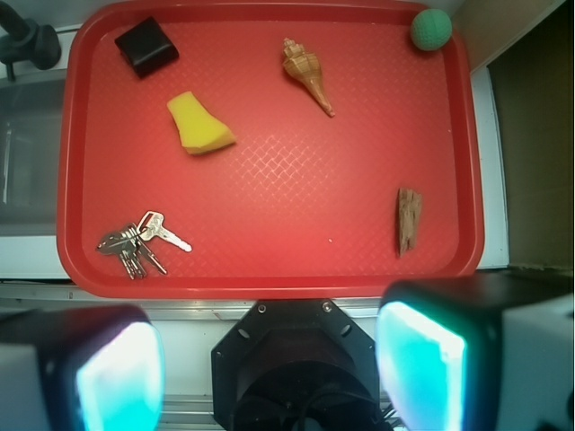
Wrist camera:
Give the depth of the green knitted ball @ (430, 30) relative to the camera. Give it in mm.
287mm.
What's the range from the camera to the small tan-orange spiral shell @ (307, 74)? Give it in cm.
29.8cm.
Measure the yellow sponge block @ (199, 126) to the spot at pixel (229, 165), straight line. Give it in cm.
4.7cm.
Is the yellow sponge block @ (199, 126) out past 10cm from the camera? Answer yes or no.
Yes.
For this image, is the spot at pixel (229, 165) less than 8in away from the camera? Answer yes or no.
No.
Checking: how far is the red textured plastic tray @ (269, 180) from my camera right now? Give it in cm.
30.2cm.
